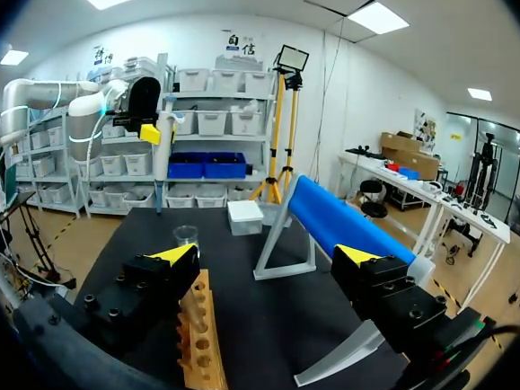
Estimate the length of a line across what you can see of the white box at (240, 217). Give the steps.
Actual span ≈ 10.9 cm
Edge pixels: (228, 219), (262, 216)
Apparent span = √((262 - 228)² + (219 - 216)²) = 34 px
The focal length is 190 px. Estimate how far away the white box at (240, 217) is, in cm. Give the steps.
Distance = focal length · actual span / apparent span = 190 · 10.9 / 34 = 60.9 cm
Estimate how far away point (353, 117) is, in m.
2.645
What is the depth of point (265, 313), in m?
0.325
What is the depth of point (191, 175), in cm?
173.4
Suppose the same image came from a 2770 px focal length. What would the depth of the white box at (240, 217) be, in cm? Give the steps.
Distance = focal length · actual span / apparent span = 2770 · 10.9 / 34 = 888.0 cm
